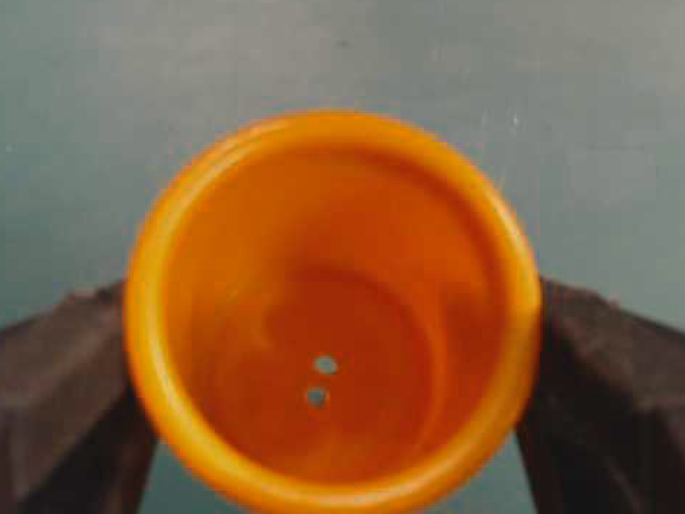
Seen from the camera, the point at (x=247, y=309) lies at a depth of 6.1 inches.
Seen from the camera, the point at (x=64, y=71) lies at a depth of 11.9 inches.
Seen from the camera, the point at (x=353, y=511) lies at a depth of 4.2 inches.
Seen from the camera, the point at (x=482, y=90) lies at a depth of 12.1 inches.
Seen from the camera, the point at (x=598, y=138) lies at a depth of 11.9 inches.
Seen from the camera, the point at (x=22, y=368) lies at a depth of 3.7 inches.
